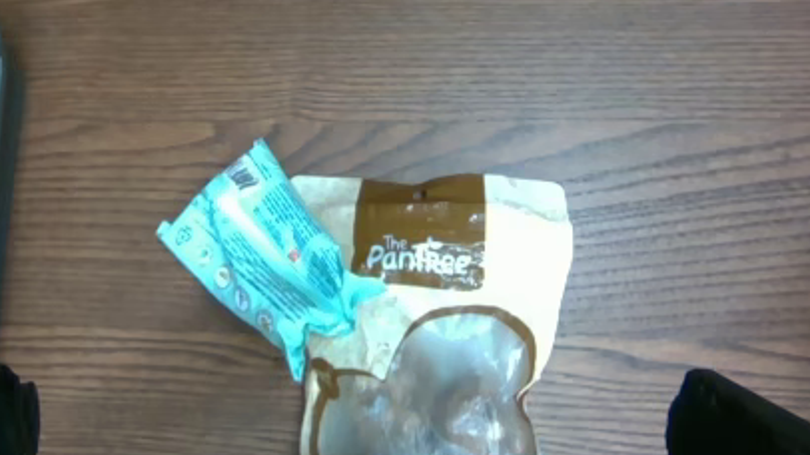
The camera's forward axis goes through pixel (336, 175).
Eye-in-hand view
### Output the position of the teal packet minus the position of the fingertips, along camera axes x right, y down, z forward, in cm.
-4.5, 0.0, 23.9

### Locate the snack pouch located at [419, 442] relative to the gripper fingertips. Express the answer as x, y, z in cm on the camera axes x right, y down, z forward.
4.2, 9.6, 21.8

